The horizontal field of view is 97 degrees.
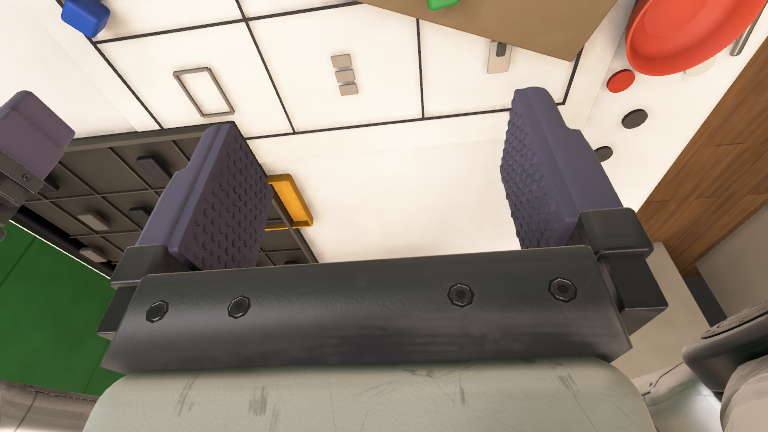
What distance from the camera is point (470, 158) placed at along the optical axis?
0.508m

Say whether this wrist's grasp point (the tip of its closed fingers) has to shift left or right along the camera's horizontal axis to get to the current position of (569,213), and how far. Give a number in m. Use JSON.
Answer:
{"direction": "right", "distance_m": 0.046}

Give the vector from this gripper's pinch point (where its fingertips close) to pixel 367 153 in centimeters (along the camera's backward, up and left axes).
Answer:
(-37.2, 6.6, 2.1)

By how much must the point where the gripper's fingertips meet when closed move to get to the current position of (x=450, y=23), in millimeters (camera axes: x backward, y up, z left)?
(-198, 159, -67)

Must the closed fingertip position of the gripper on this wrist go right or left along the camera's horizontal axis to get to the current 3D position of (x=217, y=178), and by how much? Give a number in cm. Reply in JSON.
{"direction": "left", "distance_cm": 4.9}

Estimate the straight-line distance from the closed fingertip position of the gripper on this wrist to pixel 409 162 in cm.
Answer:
39.2

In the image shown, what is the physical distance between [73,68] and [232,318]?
0.505 meters

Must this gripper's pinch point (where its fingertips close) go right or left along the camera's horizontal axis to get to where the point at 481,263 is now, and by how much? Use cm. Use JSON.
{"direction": "right", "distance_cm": 2.2}

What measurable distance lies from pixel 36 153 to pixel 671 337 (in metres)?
2.361

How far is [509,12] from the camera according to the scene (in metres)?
0.320

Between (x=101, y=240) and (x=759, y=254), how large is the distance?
2.801m

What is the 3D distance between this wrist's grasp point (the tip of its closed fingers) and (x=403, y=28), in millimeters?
284

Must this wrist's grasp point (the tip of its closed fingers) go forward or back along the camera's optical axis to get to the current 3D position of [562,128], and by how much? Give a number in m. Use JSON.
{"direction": "back", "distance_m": 0.035}

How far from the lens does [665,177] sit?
160.5 centimetres

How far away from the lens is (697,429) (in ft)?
0.818

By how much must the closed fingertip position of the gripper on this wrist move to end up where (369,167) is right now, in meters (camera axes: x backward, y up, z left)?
(-0.395, 0.049, 0.019)

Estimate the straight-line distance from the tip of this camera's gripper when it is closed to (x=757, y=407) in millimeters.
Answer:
178

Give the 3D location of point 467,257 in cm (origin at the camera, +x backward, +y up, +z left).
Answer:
(-6.7, -0.8, -1.6)

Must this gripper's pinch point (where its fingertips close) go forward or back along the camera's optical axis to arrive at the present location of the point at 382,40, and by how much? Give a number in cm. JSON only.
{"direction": "forward", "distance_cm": 23.7}

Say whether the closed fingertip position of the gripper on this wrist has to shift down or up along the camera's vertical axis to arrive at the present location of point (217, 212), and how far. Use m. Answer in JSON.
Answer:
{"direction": "down", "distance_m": 0.024}
